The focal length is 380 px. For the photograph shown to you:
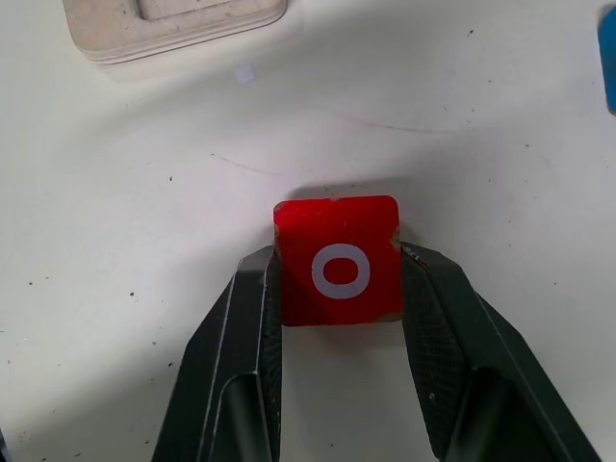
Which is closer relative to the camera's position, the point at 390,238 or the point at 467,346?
the point at 467,346

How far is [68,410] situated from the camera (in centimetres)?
11.0

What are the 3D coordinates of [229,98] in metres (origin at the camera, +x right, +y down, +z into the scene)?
(-0.023, -0.041, 0.118)

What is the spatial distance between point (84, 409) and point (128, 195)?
65mm

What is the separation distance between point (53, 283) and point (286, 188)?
0.254 feet

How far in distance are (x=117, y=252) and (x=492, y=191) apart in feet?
0.385

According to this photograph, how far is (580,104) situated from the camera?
119mm

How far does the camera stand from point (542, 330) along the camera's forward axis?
0.112 meters

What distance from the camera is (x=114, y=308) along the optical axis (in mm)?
114

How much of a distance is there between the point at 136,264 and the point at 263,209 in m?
0.042

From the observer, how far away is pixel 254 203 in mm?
115

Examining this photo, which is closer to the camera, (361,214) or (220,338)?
(220,338)

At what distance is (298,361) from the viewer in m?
0.105

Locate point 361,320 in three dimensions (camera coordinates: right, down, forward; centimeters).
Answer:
(1.4, 2.2, 9.2)

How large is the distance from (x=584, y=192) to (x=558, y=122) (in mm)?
24

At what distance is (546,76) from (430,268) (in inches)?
3.47

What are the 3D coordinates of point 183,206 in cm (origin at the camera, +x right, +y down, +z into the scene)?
(-3.7, -0.8, 11.6)

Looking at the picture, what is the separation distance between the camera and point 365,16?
0.121m

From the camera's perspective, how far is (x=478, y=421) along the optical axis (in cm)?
6.2

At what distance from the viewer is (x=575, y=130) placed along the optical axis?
11.8 cm

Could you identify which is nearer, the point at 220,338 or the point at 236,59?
the point at 220,338
